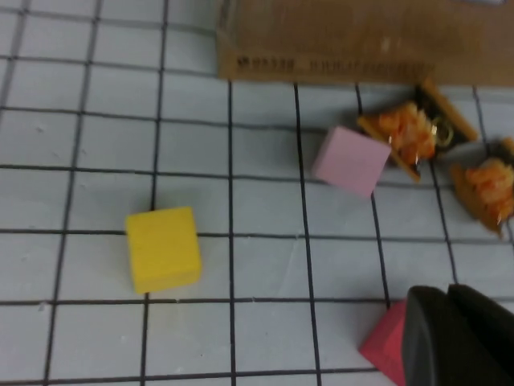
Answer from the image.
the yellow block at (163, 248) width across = 3.7 centimeters
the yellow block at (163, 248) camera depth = 26.3 centimeters
